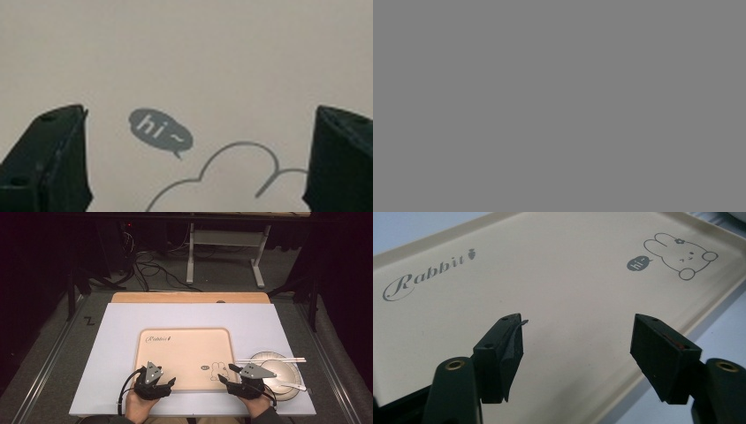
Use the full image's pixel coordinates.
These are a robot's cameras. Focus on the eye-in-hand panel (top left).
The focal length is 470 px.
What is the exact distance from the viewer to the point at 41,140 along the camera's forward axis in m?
0.087

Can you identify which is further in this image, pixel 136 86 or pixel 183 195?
pixel 136 86

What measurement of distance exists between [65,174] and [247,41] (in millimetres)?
177

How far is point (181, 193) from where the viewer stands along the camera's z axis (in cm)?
17.9

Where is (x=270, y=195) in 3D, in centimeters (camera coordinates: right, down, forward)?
(3.2, 3.5, 17.9)

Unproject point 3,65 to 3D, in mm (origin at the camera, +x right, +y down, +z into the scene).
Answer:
(-93, -21, 232)

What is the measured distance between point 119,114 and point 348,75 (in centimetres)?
11.1

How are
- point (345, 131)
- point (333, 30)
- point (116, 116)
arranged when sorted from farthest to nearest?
point (333, 30)
point (116, 116)
point (345, 131)

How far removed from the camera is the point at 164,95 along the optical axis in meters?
0.217

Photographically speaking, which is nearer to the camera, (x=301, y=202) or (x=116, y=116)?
(x=301, y=202)

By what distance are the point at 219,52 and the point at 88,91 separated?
6.9 centimetres

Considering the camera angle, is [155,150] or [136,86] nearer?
[155,150]

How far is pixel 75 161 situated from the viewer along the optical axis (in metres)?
0.092

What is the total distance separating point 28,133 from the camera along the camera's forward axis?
0.090 metres

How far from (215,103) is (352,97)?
6.3 centimetres

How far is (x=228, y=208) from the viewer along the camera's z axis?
175mm

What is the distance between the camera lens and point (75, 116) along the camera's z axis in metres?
0.098

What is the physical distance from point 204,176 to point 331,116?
0.299 feet

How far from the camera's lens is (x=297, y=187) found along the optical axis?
0.182 m

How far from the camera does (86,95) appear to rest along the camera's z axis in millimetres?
217

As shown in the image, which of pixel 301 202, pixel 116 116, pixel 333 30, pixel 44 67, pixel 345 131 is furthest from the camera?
pixel 333 30

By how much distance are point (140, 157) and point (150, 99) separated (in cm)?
3.4

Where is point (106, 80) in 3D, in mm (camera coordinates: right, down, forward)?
(-39, -12, 224)
